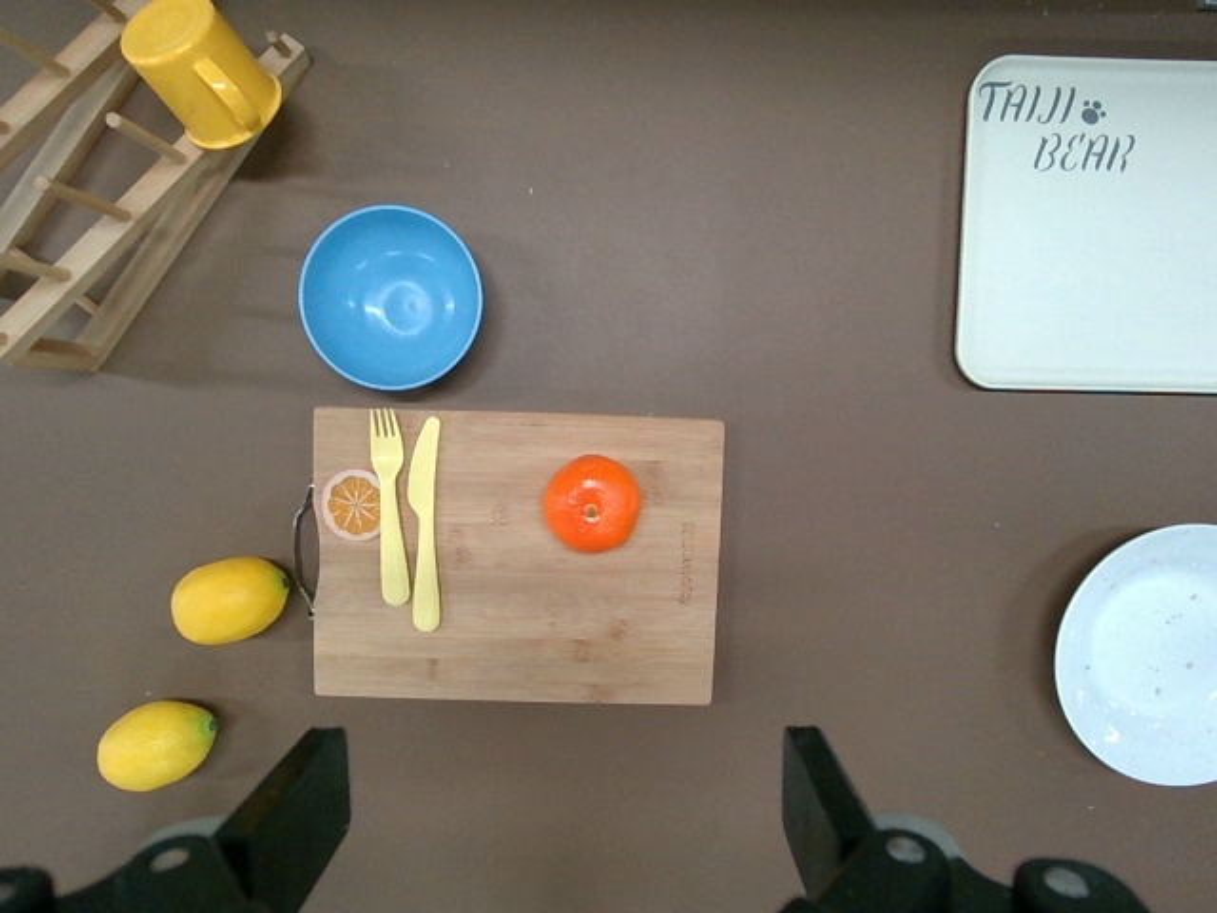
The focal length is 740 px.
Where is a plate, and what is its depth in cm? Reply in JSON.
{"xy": [1149, 657], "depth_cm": 62.7}
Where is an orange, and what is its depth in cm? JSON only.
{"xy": [590, 505], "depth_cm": 54.7}
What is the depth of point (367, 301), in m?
0.578
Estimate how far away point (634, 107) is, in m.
0.589
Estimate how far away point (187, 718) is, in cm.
57.6
